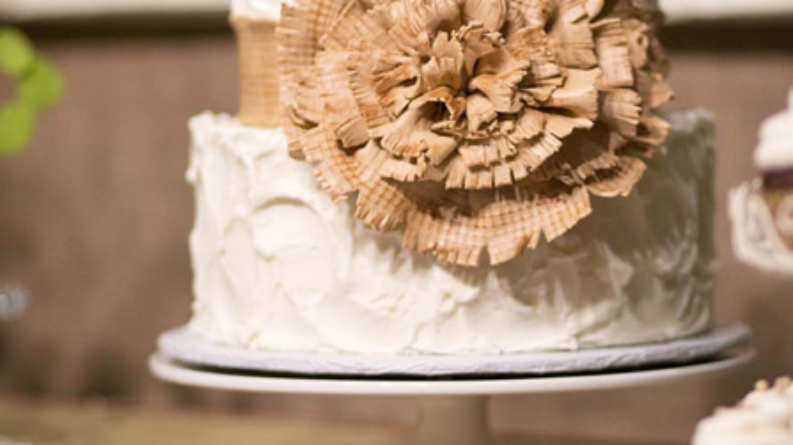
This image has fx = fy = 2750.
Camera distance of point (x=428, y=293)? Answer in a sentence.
I'd estimate 4.4 feet.
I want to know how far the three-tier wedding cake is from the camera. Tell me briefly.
Roughly 4.2 feet from the viewpoint.
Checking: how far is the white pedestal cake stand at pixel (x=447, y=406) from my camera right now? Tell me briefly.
About 4.8 feet.
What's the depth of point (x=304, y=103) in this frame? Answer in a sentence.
The depth is 4.4 feet.
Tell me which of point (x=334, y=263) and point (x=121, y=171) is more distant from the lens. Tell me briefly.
Probably point (x=121, y=171).
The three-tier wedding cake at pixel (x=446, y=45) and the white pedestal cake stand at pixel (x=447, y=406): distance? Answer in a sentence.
I get 0.8 feet.
